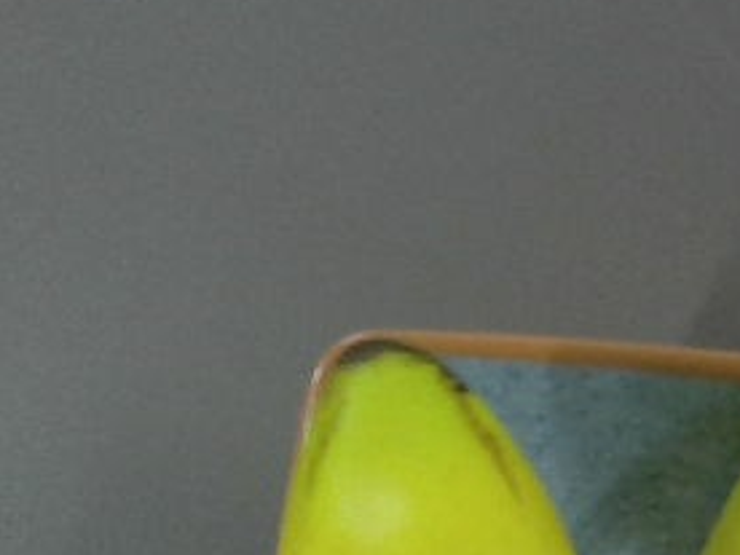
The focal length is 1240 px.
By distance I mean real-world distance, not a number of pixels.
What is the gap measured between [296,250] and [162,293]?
0.095 ft

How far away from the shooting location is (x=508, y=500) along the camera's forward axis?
0.421ft

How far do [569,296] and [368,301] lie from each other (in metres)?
0.038

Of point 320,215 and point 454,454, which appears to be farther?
point 320,215

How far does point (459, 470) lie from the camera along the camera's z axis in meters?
0.128

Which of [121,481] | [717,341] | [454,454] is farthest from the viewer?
[121,481]

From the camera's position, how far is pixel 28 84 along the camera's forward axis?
0.845 ft

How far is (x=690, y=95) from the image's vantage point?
0.752 ft

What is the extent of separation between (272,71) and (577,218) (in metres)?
0.066

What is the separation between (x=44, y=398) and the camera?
9.97 inches

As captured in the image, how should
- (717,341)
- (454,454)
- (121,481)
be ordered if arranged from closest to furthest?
(454,454) < (717,341) < (121,481)

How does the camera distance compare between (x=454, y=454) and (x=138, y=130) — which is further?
(x=138, y=130)

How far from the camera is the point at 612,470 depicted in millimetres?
174

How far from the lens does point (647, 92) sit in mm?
231

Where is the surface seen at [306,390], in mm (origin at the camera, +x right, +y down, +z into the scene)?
(-12, 22, 241)

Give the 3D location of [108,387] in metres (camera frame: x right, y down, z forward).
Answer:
(-0.053, 0.022, 0.250)

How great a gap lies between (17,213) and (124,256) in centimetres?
2.5

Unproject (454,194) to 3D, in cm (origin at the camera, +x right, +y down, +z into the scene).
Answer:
(1.6, -1.5, 23.7)

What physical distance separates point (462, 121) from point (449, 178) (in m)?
0.011

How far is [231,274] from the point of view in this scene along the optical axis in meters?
0.246

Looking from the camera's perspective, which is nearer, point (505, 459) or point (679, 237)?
point (505, 459)

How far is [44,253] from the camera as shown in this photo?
0.837 feet

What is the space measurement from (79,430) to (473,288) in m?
0.085
